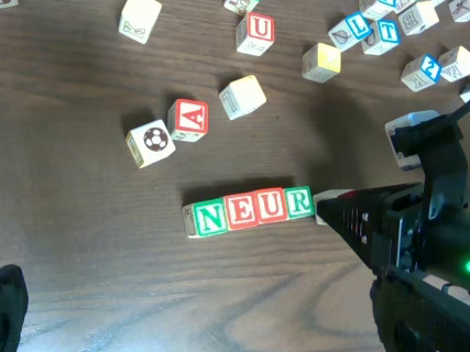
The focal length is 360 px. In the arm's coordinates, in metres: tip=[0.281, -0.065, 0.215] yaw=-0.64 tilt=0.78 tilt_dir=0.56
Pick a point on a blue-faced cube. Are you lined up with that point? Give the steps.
Blue-faced cube: pixel (351, 31)
Where the gripper would land if lowered straight down: (105, 264)
Offset right in the picture ≈ 0.257 m
Offset up in the picture ≈ 0.260 m
Picture right, in the arm's axes = (cos(yaw), sin(yaw)) = (cos(-0.64), sin(-0.64)) = (0.802, -0.597)
Picture up, in the arm's axes = (-sin(yaw), cos(yaw)) = (0.597, 0.802)
Move = offset right · picture right + offset up · picture up = 0.257 · (0.802, -0.597) + 0.260 · (0.597, 0.802) = (0.361, 0.055) m
New position = tip + move = (0.281, -0.065) + (0.361, 0.055) = (0.642, -0.010) m
Distance to move = √(0.361² + 0.055²) = 0.365 m
Lined up (within 0.02 m)? 0.365 ≥ 0.02, so no
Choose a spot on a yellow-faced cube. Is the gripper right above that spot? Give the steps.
Yellow-faced cube: pixel (321, 58)
Where the gripper would land if lowered straight down: (105, 264)
Offset right in the picture ≈ 0.209 m
Offset up in the picture ≈ 0.213 m
Picture right, in the arm's axes = (cos(yaw), sin(yaw)) = (cos(-0.64), sin(-0.64)) = (0.802, -0.597)
Picture up, in the arm's axes = (-sin(yaw), cos(yaw)) = (0.597, 0.802)
Move = offset right · picture right + offset up · picture up = 0.209 · (0.802, -0.597) + 0.213 · (0.597, 0.802) = (0.295, 0.046) m
New position = tip + move = (0.281, -0.065) + (0.295, 0.046) = (0.576, -0.019) m
Distance to move = √(0.295² + 0.046²) = 0.299 m
Lined up (within 0.02 m)? 0.299 ≥ 0.02, so no
